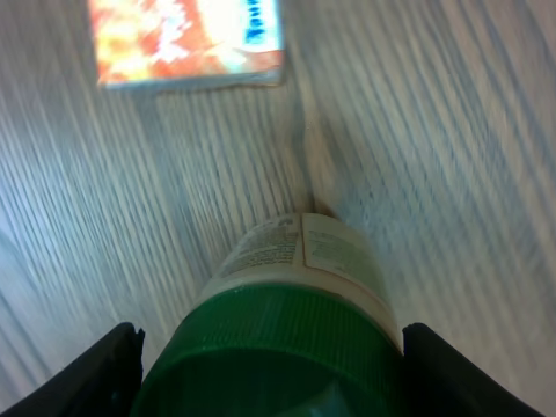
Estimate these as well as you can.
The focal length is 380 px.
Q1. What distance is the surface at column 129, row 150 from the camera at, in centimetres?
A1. About 18 centimetres.

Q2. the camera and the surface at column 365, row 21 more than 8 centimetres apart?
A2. yes

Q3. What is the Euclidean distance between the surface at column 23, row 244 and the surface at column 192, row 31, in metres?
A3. The distance is about 0.14 metres.

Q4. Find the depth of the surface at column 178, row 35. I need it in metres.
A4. The camera is 0.15 metres from the surface at column 178, row 35.

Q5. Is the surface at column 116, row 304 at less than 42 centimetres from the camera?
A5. yes

